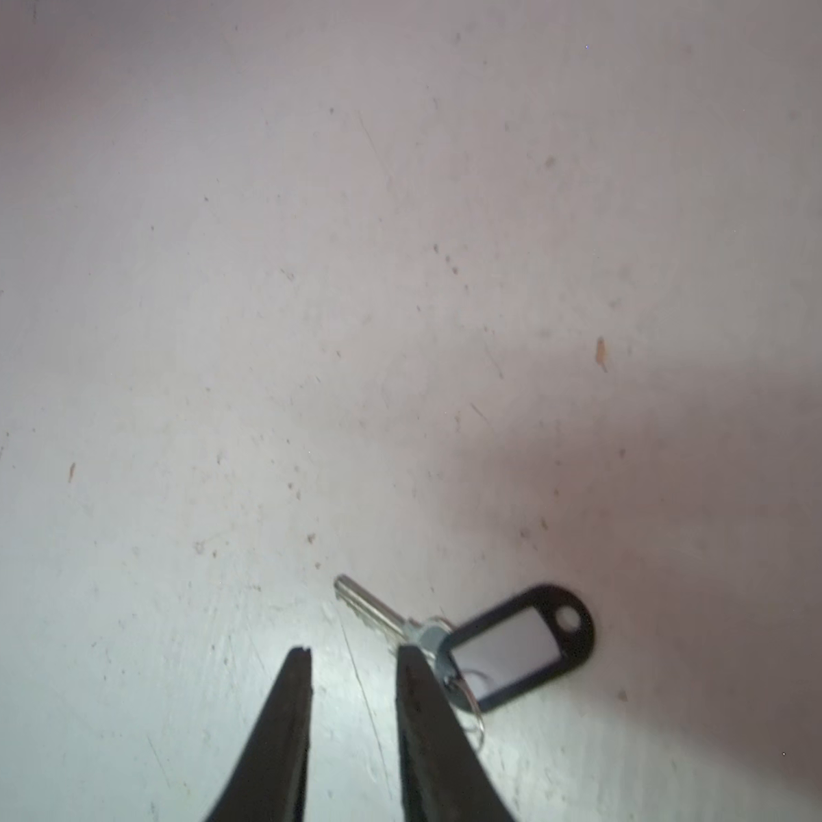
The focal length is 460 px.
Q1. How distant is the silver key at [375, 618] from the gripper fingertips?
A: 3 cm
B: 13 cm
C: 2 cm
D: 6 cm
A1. D: 6 cm

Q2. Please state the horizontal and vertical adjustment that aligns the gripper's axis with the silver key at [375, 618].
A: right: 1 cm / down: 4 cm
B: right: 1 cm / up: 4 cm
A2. A: right: 1 cm / down: 4 cm

